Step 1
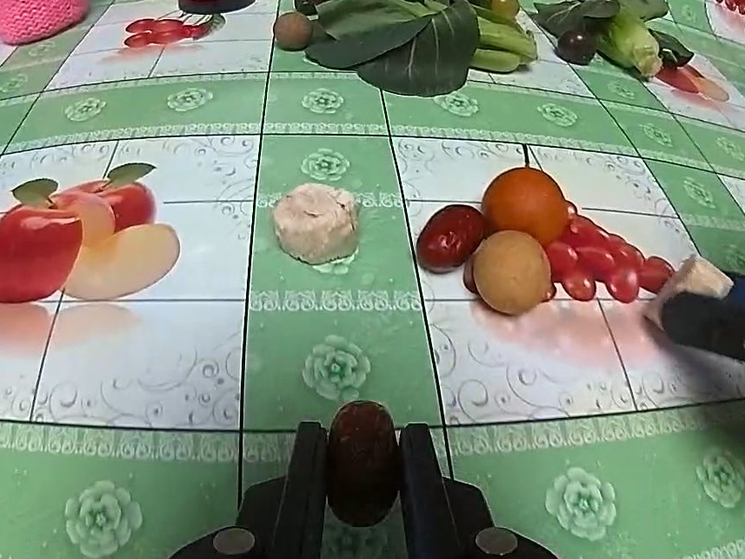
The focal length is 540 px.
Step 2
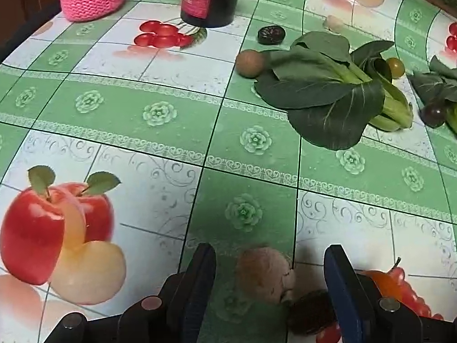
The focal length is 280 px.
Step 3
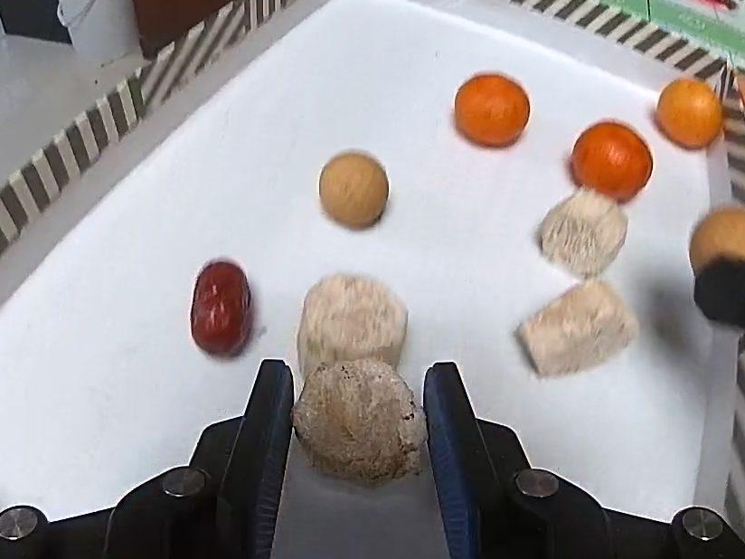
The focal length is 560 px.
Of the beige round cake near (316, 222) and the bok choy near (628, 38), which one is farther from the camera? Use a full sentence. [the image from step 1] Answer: Between the bok choy near (628, 38) and the beige round cake near (316, 222), the greater distance from the camera belongs to the bok choy.
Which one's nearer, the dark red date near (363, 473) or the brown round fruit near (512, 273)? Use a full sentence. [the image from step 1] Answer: Of the dark red date near (363, 473) and the brown round fruit near (512, 273), the one in front from the camera's view is the dark red date.
